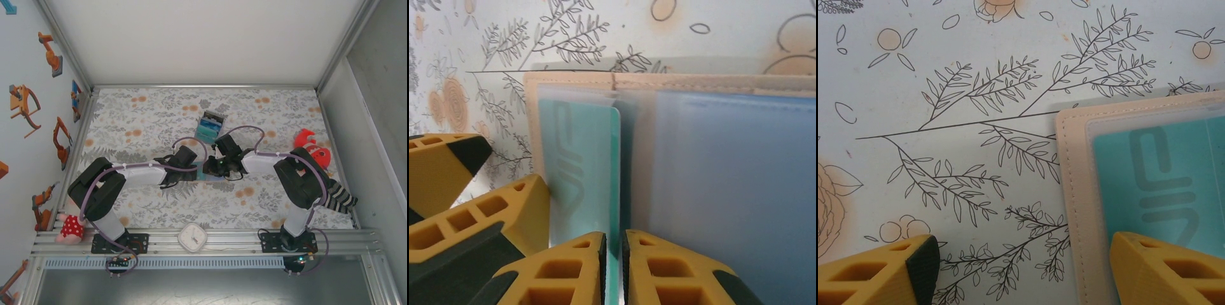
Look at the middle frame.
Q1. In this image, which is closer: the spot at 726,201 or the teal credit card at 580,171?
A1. the spot at 726,201

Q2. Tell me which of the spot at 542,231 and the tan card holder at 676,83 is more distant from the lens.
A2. the spot at 542,231

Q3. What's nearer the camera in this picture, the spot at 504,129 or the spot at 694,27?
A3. the spot at 694,27

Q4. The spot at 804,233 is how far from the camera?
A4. roughly 6.7 cm

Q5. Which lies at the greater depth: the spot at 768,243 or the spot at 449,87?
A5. the spot at 449,87

